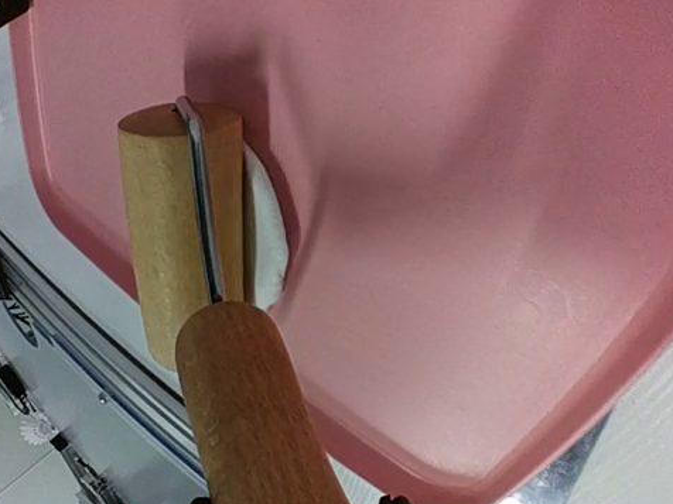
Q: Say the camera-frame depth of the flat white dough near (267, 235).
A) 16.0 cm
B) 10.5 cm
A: A) 16.0 cm
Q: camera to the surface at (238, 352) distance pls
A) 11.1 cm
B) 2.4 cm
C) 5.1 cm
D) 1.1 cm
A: A) 11.1 cm
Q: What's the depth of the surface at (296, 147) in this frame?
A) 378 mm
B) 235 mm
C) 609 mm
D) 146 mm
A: D) 146 mm
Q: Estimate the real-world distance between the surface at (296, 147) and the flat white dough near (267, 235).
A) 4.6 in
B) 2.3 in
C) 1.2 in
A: C) 1.2 in
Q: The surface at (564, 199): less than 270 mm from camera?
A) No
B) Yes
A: B) Yes
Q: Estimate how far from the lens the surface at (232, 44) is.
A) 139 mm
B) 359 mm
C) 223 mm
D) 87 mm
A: A) 139 mm
